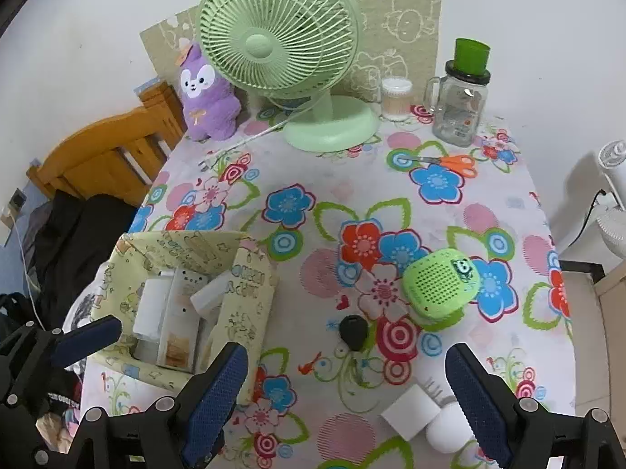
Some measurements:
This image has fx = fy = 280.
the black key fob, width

32 millimeters

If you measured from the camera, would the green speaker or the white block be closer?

The white block

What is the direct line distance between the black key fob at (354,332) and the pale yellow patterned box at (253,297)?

112 millimeters

